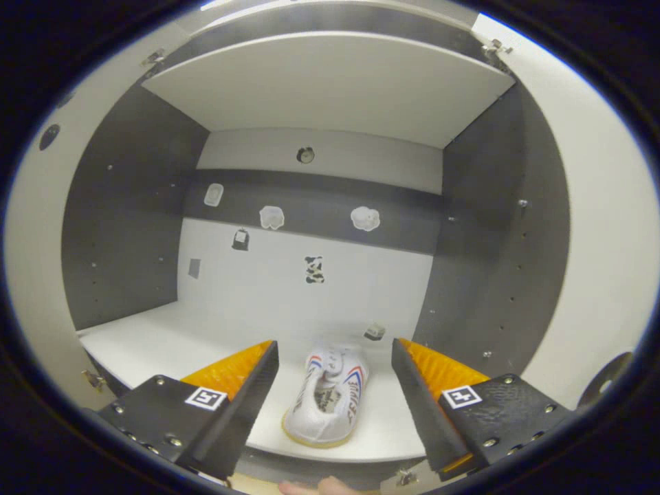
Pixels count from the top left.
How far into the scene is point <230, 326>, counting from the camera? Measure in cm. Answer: Around 36.0 cm.
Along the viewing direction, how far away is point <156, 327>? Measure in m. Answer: Approximately 0.261 m.
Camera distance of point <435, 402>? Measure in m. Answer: Roughly 0.064 m.
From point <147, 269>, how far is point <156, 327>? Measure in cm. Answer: My estimate is 11.9 cm.
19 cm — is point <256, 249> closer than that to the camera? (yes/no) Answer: no
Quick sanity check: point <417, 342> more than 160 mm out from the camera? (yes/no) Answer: yes
